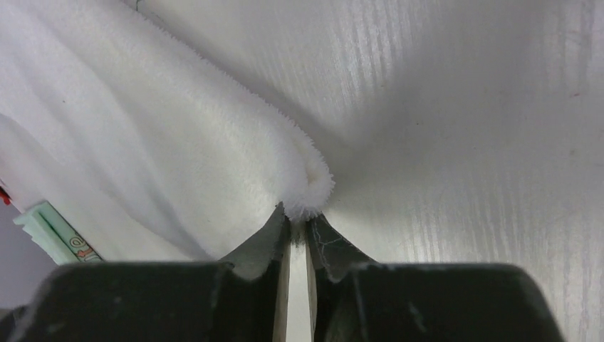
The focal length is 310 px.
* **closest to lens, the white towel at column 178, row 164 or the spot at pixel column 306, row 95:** The spot at pixel column 306, row 95.
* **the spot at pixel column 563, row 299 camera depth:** 11.7 cm.
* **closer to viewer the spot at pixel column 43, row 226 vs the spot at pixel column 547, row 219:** The spot at pixel column 547, row 219.
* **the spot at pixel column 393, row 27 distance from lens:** 9.4 cm.
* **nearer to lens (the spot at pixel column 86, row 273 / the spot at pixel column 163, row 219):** The spot at pixel column 86, row 273.
